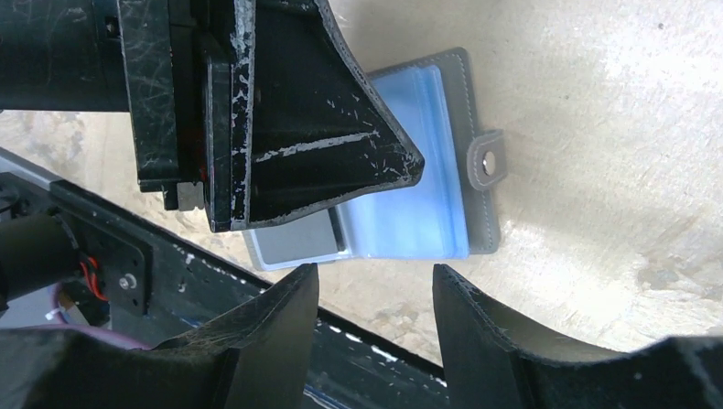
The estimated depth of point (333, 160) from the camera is 14cm.
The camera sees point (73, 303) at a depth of 40cm.
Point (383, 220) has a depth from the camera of 22cm.
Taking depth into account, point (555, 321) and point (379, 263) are 10cm apart.
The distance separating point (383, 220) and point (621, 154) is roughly 12cm.
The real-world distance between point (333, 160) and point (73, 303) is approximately 40cm.
